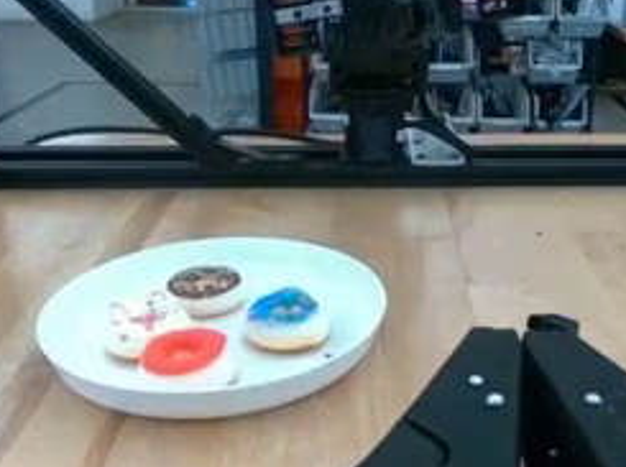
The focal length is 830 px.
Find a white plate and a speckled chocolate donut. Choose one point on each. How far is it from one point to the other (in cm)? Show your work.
White plate: at (274, 264), depth ≈ 55.1 cm
Speckled chocolate donut: at (208, 287), depth ≈ 50.0 cm
Difference in the image plane ≈ 3.2 cm
Depth difference = 55.1 − 50.0 = 5.1 cm
Distance = √(difference in the image plane² + depth difference²) = √(3.2² + 5.1²) = 6.0 cm
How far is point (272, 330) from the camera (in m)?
0.452
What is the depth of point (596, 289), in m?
0.548
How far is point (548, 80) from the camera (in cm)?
239.5
